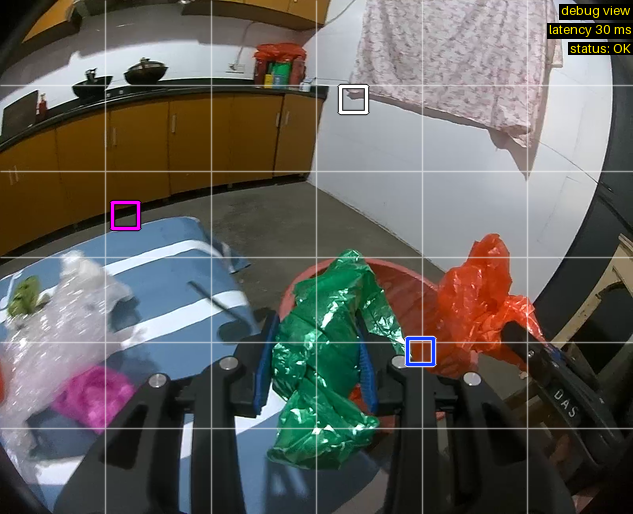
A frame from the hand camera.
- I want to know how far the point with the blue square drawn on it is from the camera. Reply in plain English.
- In camera coordinates, the point with the blue square drawn on it has a depth of 38.0cm.
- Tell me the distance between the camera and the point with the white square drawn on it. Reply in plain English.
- The point with the white square drawn on it lies at roughly 142.3cm from the camera.
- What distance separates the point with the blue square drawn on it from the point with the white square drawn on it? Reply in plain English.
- Between the point with the blue square drawn on it and the point with the white square drawn on it, the distance is 165.0cm.
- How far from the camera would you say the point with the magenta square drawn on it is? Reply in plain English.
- Along the camera's viewing axis, the point with the magenta square drawn on it is 120.7cm out.
